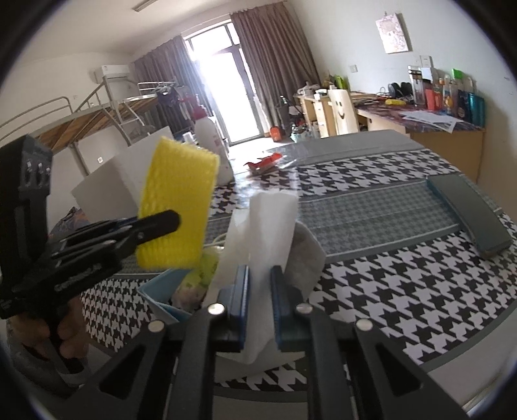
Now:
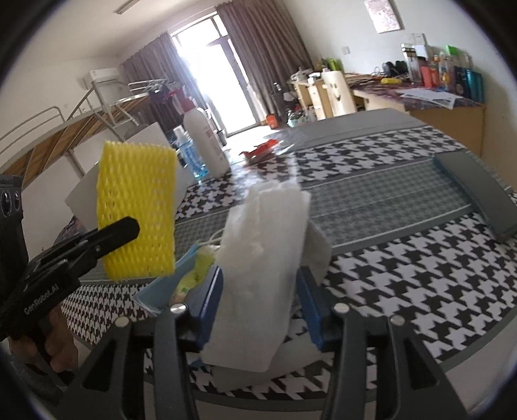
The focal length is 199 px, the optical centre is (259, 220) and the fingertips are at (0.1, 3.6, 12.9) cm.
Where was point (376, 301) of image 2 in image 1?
[364, 305]
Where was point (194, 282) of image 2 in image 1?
[198, 278]
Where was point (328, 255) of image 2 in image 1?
[322, 262]
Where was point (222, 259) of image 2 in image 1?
[225, 259]
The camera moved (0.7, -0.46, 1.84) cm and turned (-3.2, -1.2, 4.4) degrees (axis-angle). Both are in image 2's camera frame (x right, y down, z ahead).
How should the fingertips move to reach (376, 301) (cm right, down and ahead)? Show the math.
Same point in image 1: (364, 305)
Lens distortion: too large to triangulate
Depth: about 12.0 cm
Right of the camera: about 8.8 cm
Down from the camera: about 6.0 cm
Offset = (right, down, depth) - fingertips = (8.8, 6.0, 12.0) - (0.1, 3.6, 12.9) = (8.7, 2.4, -0.9) cm
Would closing now pinch that exact spot? no
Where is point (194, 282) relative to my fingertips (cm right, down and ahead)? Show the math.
Same point in image 1: (198, 278)
Lens distortion: too large to triangulate
Depth: about 15.1 cm
Right of the camera: about -5.3 cm
Down from the camera: about 5.1 cm
Offset = (right, down, depth) - fingertips = (-5.3, 5.1, 15.1) - (0.1, 3.6, 12.9) = (-5.4, 1.5, 2.2) cm
Would closing now pinch that exact spot? no
